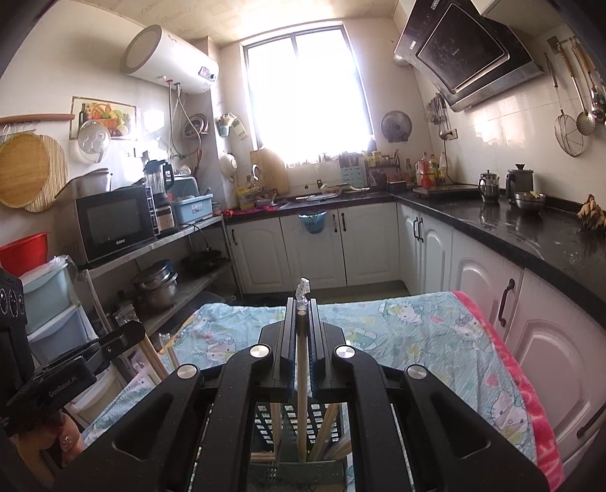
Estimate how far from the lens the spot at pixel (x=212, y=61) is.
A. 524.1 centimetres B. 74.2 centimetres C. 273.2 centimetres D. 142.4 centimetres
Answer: D
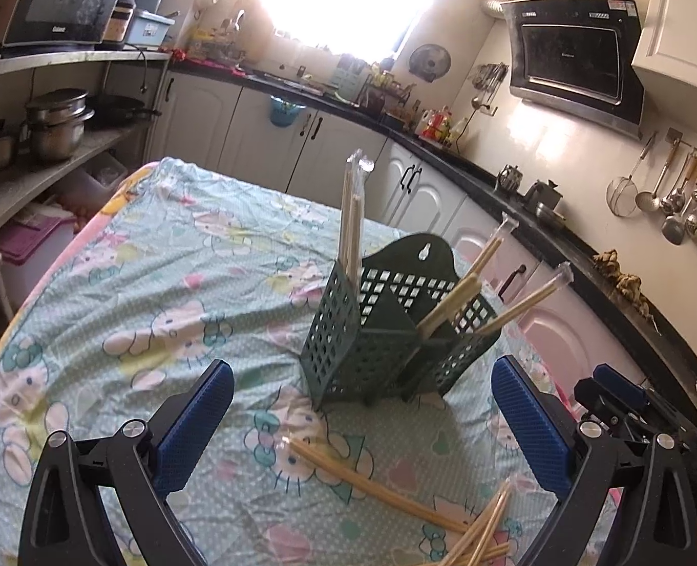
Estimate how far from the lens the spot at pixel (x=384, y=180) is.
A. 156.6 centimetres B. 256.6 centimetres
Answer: A
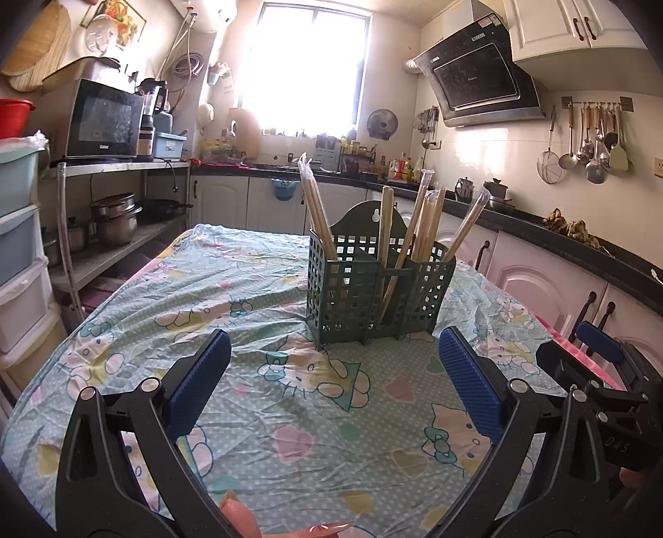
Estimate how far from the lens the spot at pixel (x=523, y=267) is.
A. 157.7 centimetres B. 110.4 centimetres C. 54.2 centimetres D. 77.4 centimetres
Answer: C
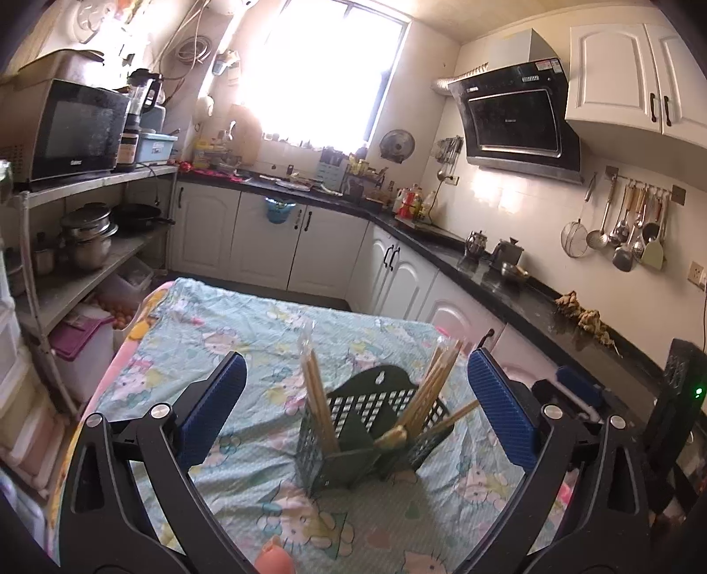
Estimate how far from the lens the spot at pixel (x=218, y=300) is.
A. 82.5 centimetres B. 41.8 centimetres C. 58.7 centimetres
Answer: C
